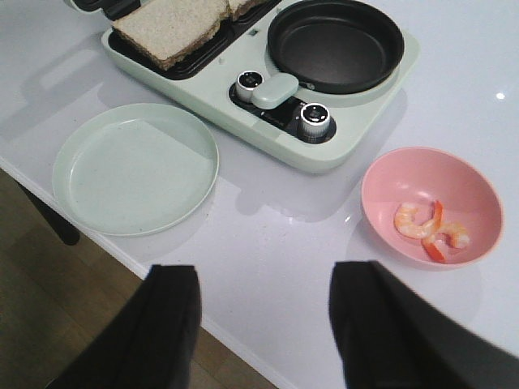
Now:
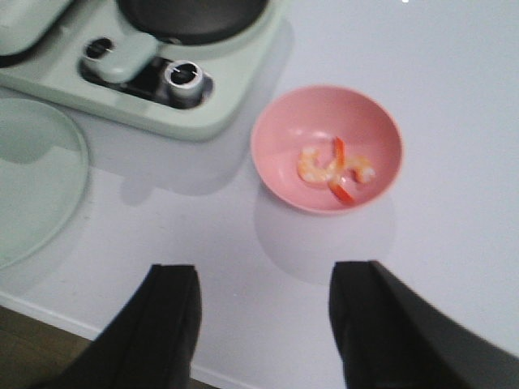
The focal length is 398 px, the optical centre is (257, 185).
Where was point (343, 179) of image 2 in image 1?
[438, 240]
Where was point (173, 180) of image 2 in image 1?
[281, 201]
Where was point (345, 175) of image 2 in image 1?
[439, 237]
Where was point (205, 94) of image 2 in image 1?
[328, 134]
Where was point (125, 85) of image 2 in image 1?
[263, 113]
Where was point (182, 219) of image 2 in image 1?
[282, 236]
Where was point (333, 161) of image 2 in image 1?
[430, 221]
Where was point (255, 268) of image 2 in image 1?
hidden
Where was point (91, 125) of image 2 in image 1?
[224, 141]
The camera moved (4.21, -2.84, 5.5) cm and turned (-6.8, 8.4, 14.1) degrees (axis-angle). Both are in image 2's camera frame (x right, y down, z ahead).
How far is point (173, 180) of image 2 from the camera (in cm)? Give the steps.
Match in image 1: (281, 201)
Lens distortion: small
Without the rotation = (281, 201) rotated by (6.8, -8.4, -14.1) degrees = (220, 155)
Shift in x = 220 - 173 = 47 px
Pixels from centre = 220 - 257 = -37 px
Depth = (focal length * move right - pixels from centre * move ahead) / shift = (398 * 4.21 - (-37) * 5.5) / 47 = (1675.58 - (-203.5)) / 47 = 1879.08 / 47 = 40.0 cm
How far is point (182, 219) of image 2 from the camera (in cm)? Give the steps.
Match in image 1: (282, 236)
Lens distortion: small
Without the rotation = (282, 236) rotated by (6.8, -8.4, -14.1) degrees = (230, 188)
Shift in x = 230 - 182 = 48 px
Pixels from centre = 230 - 257 = -27 px
Depth = (focal length * move right - pixels from centre * move ahead) / shift = (398 * 4.21 - (-27) * 5.5) / 48 = (1675.58 - (-148.5)) / 48 = 1824.08 / 48 = 38.0 cm
